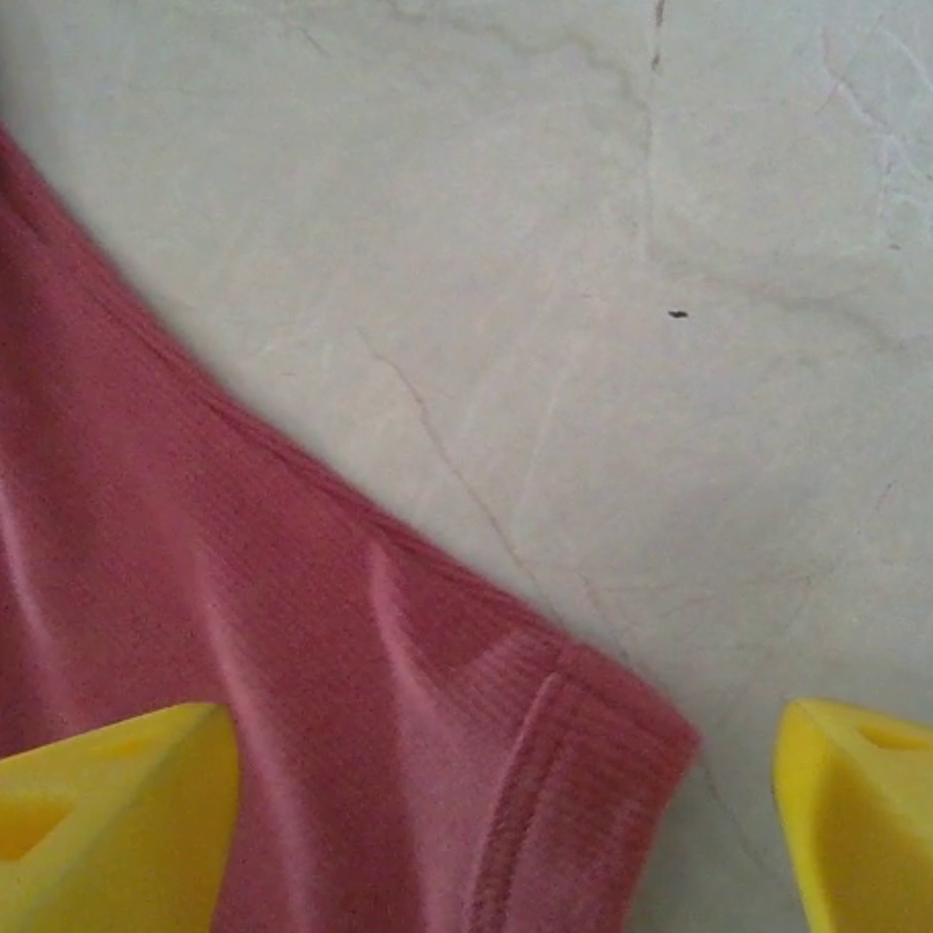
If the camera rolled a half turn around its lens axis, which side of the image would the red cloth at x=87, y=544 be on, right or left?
Right.

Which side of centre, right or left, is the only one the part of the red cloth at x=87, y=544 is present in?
Left.

